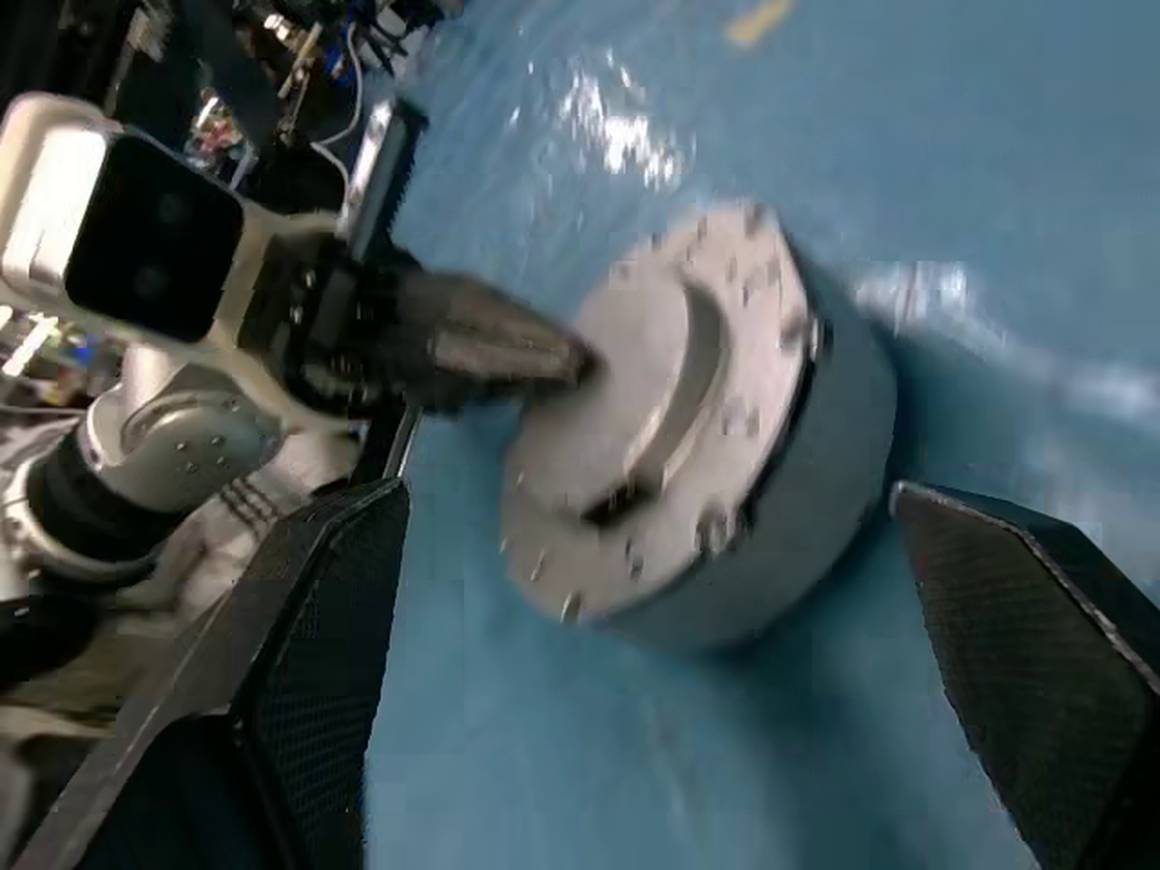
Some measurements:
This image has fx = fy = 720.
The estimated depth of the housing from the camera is 12 centimeters.
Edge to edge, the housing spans 6 centimeters.
